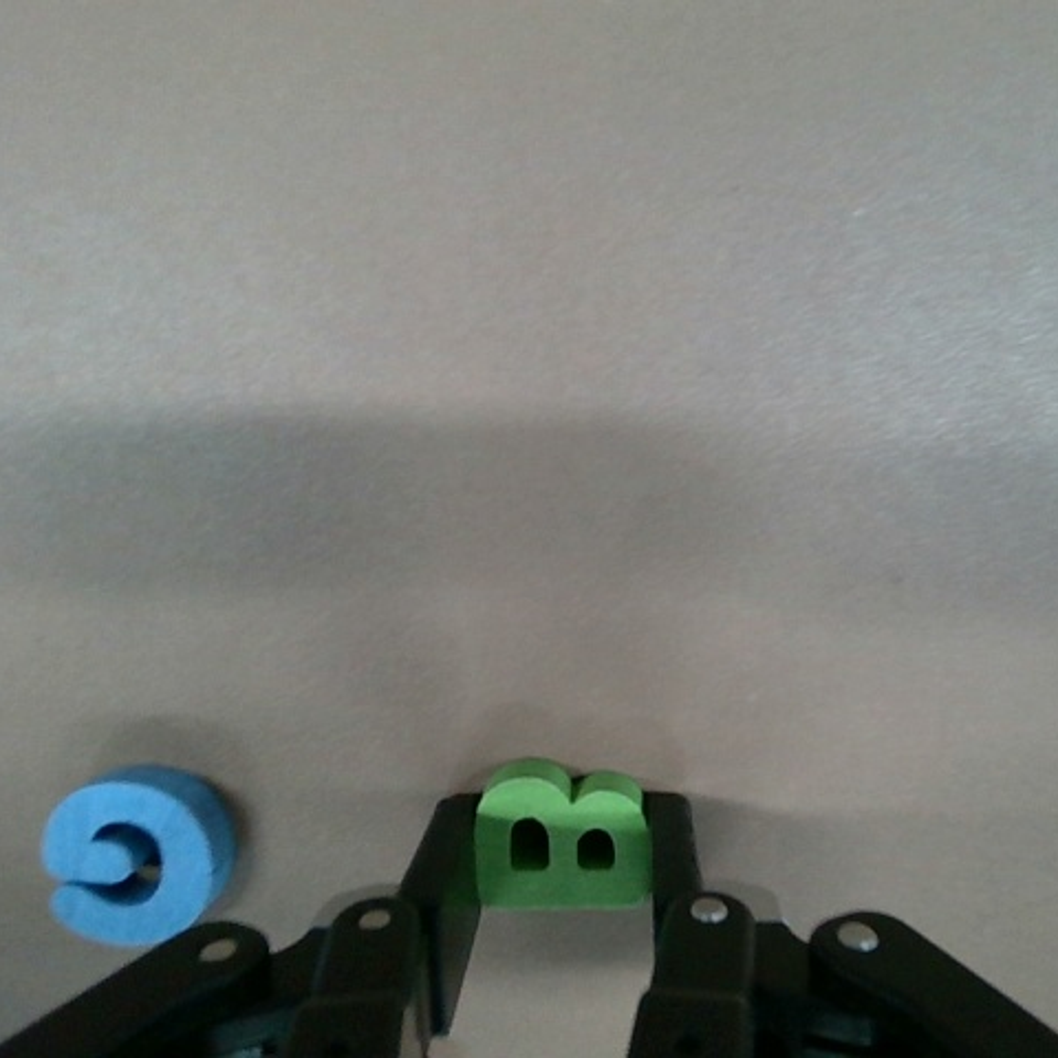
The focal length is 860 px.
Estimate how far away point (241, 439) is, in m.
0.150
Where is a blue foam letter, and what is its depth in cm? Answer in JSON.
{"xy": [144, 816], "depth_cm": 15.2}
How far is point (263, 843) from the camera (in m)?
0.160
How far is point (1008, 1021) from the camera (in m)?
0.092
